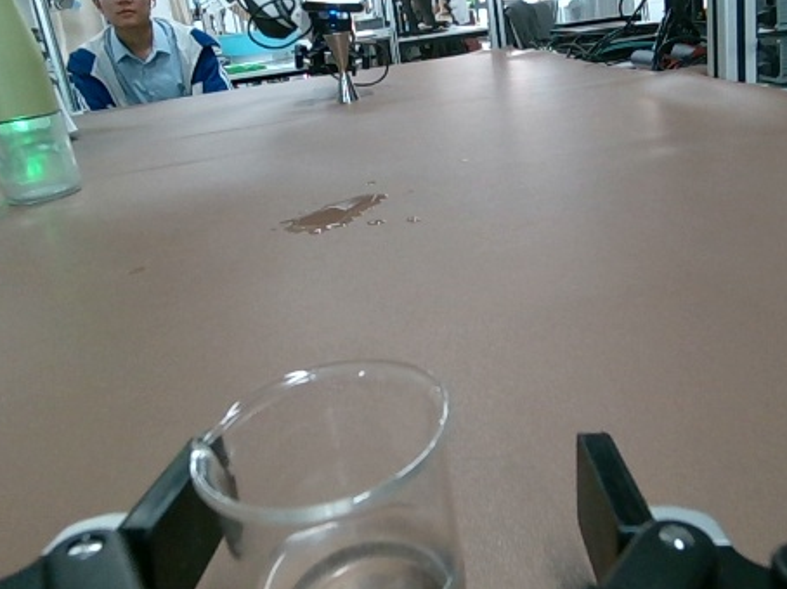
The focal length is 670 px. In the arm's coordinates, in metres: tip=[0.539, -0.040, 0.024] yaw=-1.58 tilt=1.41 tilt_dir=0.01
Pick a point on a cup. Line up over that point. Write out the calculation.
Cup: at (323, 473)
Spot straight below the gripper: (410, 494)
Error right in the image ≈ -0.026 m
Error up in the image ≈ 0.021 m
Image right, in the arm's axes = (cos(yaw), sin(yaw)) = (cos(-1.58), sin(-1.58)) = (-0.009, -1.000)
Image up, in the arm's axes = (-sin(yaw), cos(yaw)) = (1.000, -0.009)
Move = error right × image right + error up × image up = -0.026 × (-0.009, -1.000) + 0.021 × (1.000, -0.009) = (0.021, 0.026) m
Goal = tip + move = (0.539, -0.040) + (0.021, 0.026) = (0.560, -0.014) m
Distance to move = √(0.021² + 0.026²) = 0.033 m
Already lined up (within 0.02 m)? 0.033 ≥ 0.02, so no
